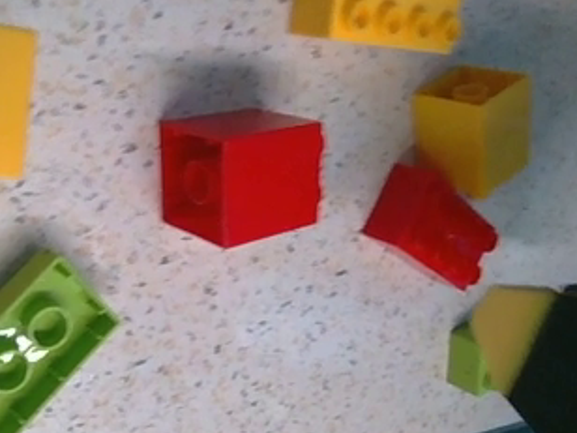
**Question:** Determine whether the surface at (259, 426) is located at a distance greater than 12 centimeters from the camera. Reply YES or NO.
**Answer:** YES

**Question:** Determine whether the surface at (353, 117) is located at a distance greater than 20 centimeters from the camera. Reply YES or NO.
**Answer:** YES

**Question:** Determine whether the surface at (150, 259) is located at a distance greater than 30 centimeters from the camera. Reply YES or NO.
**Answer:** NO

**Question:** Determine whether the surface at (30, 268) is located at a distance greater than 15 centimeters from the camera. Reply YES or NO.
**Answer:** YES

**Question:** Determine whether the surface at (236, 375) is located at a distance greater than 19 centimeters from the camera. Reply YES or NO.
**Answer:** YES

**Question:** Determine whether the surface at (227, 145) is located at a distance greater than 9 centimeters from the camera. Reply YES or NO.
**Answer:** YES

